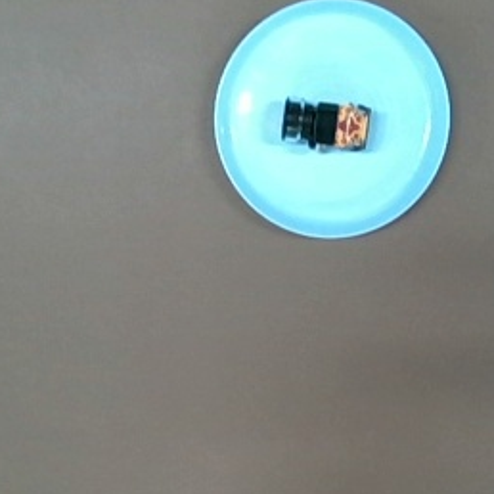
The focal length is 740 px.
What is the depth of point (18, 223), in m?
0.622
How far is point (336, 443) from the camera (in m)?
0.655
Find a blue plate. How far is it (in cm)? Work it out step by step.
Location: (326, 50)
Edge pixels: (215, 118), (449, 118)
Apparent size = 449 - 215 = 234 px
Physical size: about 18.5 cm
Depth = focal length * physical size / apparent size = 740 * 18.5 / 234 = 58.5 cm
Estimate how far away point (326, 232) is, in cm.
60.1
